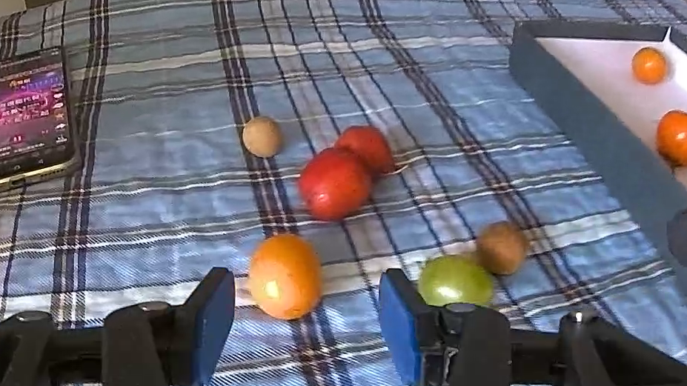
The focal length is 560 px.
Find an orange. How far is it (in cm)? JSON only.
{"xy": [285, 277], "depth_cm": 21.8}
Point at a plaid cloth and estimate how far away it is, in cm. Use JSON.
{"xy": [132, 221], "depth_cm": 27.1}
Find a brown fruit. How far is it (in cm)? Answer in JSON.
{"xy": [502, 247], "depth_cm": 23.9}
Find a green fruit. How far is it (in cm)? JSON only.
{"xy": [456, 281], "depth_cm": 22.1}
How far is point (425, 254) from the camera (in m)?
0.259
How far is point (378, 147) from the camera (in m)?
0.288
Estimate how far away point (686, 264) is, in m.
0.148
